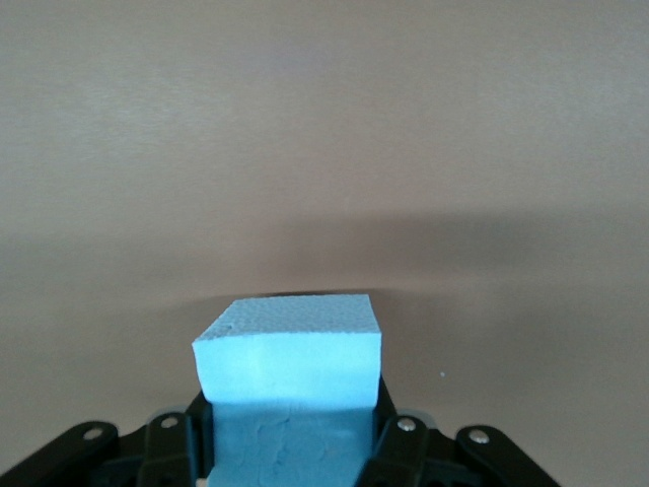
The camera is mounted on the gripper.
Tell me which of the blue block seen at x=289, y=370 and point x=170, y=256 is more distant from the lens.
Between the blue block seen at x=289, y=370 and point x=170, y=256, the one lying at greater depth is point x=170, y=256.

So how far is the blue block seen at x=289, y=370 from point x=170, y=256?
The real-world distance between the blue block seen at x=289, y=370 and point x=170, y=256 is approximately 10.6 cm.

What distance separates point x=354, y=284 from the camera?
The estimated depth of point x=354, y=284 from the camera is 20.2 cm.

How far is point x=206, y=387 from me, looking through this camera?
The camera sees point x=206, y=387 at a depth of 12.5 cm.

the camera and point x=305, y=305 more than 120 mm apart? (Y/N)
Y

